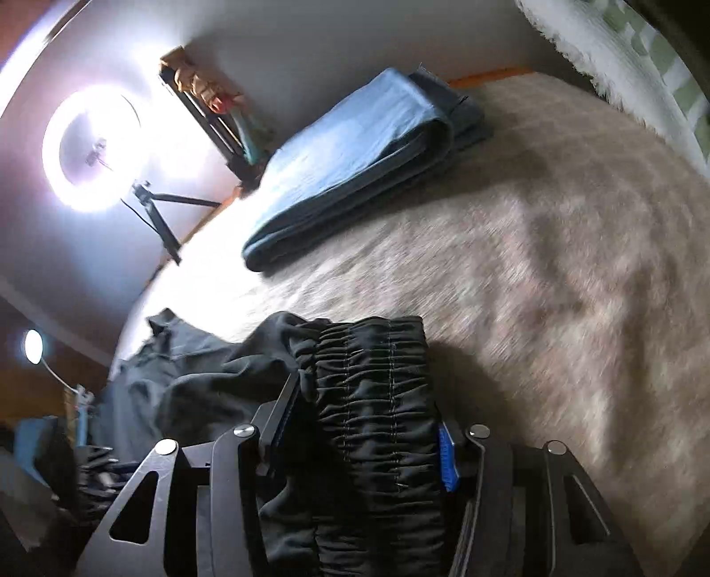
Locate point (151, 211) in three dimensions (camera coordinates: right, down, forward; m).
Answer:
(-0.424, -0.200, 0.424)

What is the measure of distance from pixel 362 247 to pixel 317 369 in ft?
0.37

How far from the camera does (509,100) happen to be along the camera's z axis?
0.22 m

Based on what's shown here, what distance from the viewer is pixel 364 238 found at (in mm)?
212

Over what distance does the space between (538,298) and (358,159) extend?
0.563 ft

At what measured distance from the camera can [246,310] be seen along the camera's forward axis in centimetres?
24.4

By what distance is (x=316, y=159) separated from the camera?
27.2 cm

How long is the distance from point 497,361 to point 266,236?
22.0 cm

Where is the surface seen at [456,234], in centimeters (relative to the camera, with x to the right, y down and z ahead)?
(6.6, -4.9, 16.9)

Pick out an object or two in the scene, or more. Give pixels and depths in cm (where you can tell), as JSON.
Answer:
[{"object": "beige fuzzy bed cover", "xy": [555, 266], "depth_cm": 12.4}, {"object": "gathered elastic waistband", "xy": [373, 400], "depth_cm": 10.9}, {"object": "glowing ring light", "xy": [89, 147]}]

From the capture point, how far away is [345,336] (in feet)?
0.43

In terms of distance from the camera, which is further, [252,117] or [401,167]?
[252,117]

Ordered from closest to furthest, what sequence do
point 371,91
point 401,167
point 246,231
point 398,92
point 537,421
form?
point 537,421
point 401,167
point 398,92
point 371,91
point 246,231

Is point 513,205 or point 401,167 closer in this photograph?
point 513,205

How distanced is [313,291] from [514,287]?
0.468ft

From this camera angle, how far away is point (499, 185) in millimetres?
170

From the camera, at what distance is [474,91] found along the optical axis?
0.26 m

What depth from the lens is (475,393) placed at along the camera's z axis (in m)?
0.12
